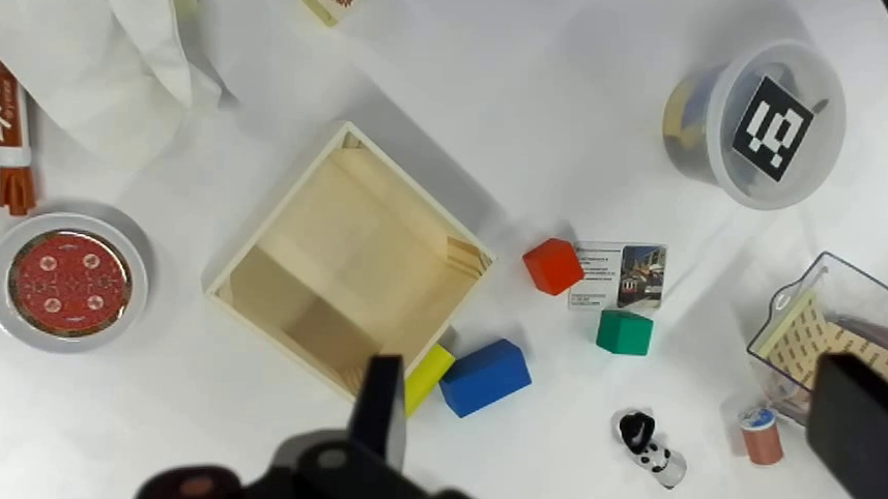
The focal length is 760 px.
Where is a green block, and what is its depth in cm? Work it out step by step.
Pixel: (625, 327)
Edges: (599, 328), (650, 338)
Apparent size = sqrt((650 - 599)**2 + (338 - 328)**2) = 52 px
True size ~ 3.9 cm
Depth = focal length * true size / apparent size = 760 * 3.9 / 52 = 57.0 cm
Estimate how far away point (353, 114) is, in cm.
50.0
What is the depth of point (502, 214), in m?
0.551
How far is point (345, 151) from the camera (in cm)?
49.8
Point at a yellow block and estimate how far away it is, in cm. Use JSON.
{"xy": [436, 361], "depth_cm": 52.6}
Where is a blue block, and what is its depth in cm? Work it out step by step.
Pixel: (487, 374)
Edges: (443, 397), (523, 357)
Apparent size = sqrt((523 - 443)**2 + (397 - 357)**2) = 89 px
True size ~ 6.4 cm
Depth = focal length * true size / apparent size = 760 * 6.4 / 89 = 54.7 cm
